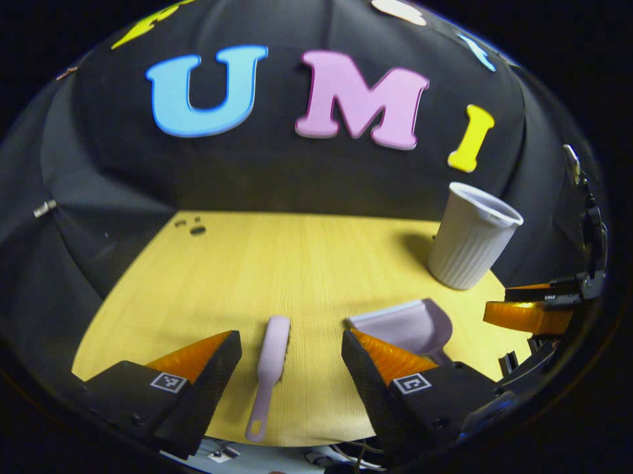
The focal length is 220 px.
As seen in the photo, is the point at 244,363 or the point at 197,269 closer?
the point at 244,363

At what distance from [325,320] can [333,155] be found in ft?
1.631

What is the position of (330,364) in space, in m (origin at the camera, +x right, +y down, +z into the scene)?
(0.033, 0.256, 0.312)

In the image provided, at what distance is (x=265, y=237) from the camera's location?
64.4 cm

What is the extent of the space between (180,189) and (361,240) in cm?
64.4

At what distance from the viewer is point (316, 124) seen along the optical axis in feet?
1.610

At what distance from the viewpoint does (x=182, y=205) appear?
65.3 centimetres

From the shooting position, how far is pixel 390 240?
69.1 cm

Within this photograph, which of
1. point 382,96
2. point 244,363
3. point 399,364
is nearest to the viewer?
point 399,364

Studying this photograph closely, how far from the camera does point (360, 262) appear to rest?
580 mm

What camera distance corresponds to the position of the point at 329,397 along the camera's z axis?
250 mm

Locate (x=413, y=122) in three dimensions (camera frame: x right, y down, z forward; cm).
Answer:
(28.7, -36.5, 47.3)

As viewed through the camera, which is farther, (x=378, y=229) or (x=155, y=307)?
(x=378, y=229)

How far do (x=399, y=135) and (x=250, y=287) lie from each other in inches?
24.12

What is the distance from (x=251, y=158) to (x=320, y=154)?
203 millimetres

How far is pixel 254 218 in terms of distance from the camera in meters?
0.746

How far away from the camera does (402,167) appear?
1.989 ft

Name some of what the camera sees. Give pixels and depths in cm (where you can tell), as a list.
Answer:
- broom (270, 368)
- desk (275, 263): 54.6 cm
